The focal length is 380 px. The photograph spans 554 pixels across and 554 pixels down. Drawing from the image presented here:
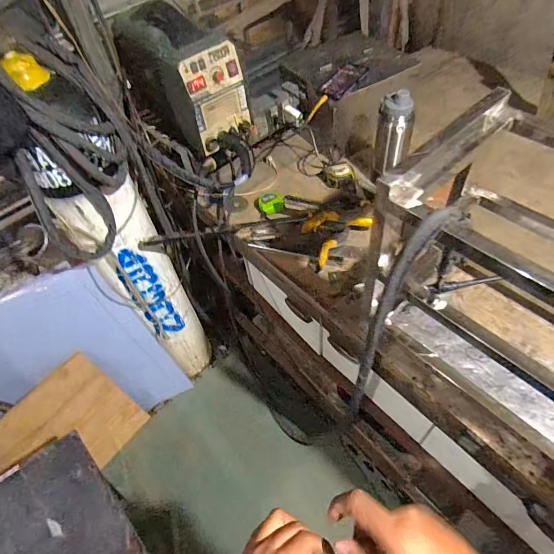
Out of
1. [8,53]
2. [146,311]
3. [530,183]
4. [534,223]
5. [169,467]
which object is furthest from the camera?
[169,467]

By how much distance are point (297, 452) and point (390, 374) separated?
30.79 inches

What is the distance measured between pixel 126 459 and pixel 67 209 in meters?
0.99

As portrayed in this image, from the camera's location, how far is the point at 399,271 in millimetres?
545

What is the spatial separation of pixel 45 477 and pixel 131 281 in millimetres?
527

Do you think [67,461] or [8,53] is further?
[67,461]

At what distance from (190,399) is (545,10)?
2140 millimetres

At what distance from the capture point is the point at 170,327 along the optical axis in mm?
1359

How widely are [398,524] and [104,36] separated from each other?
3.861 feet

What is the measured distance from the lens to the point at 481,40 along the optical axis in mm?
1821

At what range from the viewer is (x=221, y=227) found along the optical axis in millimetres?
1106

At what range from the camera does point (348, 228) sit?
38.39 inches

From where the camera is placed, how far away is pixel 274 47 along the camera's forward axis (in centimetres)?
211.4

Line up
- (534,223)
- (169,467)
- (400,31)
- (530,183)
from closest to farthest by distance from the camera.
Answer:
(534,223) → (530,183) → (169,467) → (400,31)

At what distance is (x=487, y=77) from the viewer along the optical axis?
52.03 inches

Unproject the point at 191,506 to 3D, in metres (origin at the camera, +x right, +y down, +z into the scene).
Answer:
(-0.306, 0.816, 1.357)

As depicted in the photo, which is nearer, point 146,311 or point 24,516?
point 24,516

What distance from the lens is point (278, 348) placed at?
5.115 ft

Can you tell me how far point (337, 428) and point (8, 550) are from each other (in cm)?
100.1

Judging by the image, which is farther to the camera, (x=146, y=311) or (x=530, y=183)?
(x=146, y=311)

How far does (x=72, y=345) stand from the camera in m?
1.39

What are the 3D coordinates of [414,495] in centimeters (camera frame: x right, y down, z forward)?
(44.2, 70.2, 123.5)

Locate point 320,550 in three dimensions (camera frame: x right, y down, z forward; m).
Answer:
(0.046, 0.285, 0.399)
